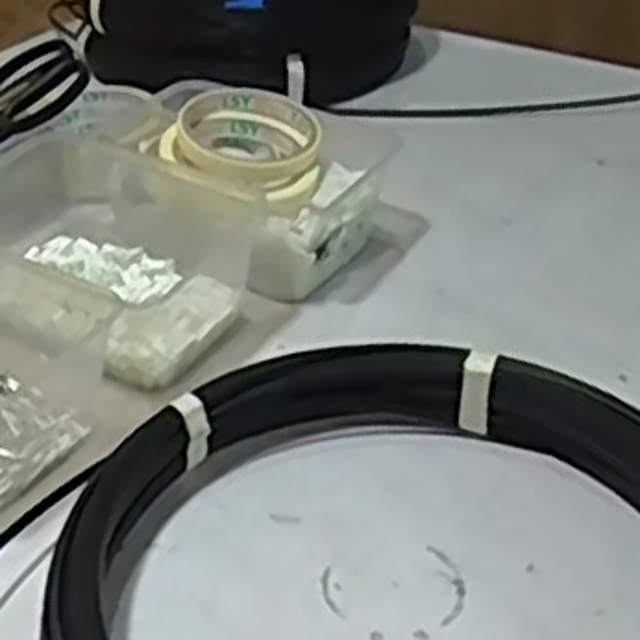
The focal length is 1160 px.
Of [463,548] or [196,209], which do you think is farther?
[196,209]

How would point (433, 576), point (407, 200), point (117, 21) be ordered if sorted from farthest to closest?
point (117, 21), point (407, 200), point (433, 576)

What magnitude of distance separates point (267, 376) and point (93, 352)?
0.10 m

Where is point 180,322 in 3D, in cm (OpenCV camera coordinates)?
(-7.6, 0.2, 62.9)

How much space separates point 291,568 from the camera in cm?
50.7

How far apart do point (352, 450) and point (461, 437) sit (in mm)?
55

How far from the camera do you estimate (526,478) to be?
1.837ft

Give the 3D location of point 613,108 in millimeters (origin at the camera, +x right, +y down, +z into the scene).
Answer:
(225, -163, 903)

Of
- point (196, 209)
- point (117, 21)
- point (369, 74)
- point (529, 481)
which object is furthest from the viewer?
point (369, 74)

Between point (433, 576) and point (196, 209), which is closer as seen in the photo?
point (433, 576)

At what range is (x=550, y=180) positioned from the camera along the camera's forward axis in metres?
0.81

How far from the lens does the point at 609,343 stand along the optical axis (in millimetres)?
668

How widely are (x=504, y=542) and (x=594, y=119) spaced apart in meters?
0.46

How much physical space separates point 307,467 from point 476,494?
80 millimetres

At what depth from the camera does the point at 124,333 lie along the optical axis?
605 mm

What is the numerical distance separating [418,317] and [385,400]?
0.390 feet

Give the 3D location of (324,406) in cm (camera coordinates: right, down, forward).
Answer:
(0.2, 4.2, 57.9)

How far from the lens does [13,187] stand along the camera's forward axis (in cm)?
74.5

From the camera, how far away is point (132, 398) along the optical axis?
0.60 metres

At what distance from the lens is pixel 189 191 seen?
2.176 ft

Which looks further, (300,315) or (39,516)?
(300,315)

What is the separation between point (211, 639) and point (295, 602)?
0.04 m

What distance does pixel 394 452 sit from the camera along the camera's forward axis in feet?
1.89
